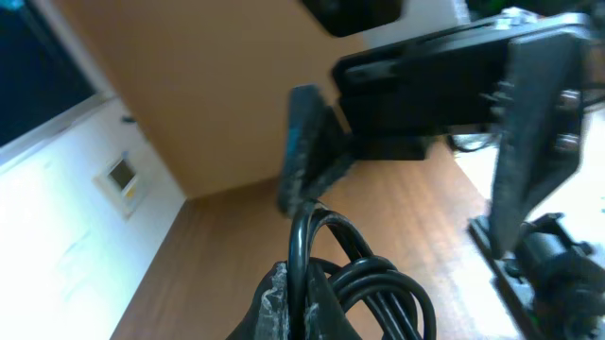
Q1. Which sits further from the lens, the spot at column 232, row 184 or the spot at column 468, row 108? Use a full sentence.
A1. Of the spot at column 468, row 108 and the spot at column 232, row 184, the more remote from the camera is the spot at column 232, row 184.

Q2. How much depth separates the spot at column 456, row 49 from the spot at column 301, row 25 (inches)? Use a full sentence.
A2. The depth gap between the spot at column 456, row 49 and the farther spot at column 301, row 25 is 23.2 inches.

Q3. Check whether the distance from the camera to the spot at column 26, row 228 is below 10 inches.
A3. No

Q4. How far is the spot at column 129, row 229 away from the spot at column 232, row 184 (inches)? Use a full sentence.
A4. The 3D distance between the spot at column 129, row 229 and the spot at column 232, row 184 comes to 12.7 inches.

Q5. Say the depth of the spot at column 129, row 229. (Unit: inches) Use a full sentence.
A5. The spot at column 129, row 229 lies at roughly 29.6 inches from the camera.

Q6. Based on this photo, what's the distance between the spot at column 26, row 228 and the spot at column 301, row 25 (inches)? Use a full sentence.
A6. The spot at column 26, row 228 and the spot at column 301, row 25 are 26.9 inches apart.

